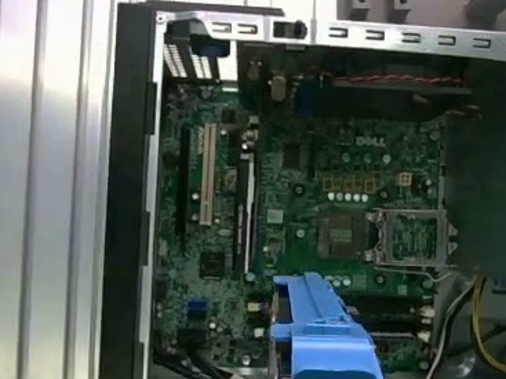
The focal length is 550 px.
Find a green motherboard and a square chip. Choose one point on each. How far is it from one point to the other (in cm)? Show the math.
Green motherboard: at (272, 189), depth: about 47.5 cm
Square chip: at (342, 230), depth: about 47.8 cm
Difference across the image: about 7.1 cm
Depth difference = 47.8 - 47.5 = 0.3 cm
Distance = sqrt(difference across the image^2 + depth difference^2) = sqrt(7.1^2 + 0.3^2) = 7.1 cm
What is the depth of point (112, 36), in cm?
48.5
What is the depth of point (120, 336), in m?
0.310
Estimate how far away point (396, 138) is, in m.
0.483
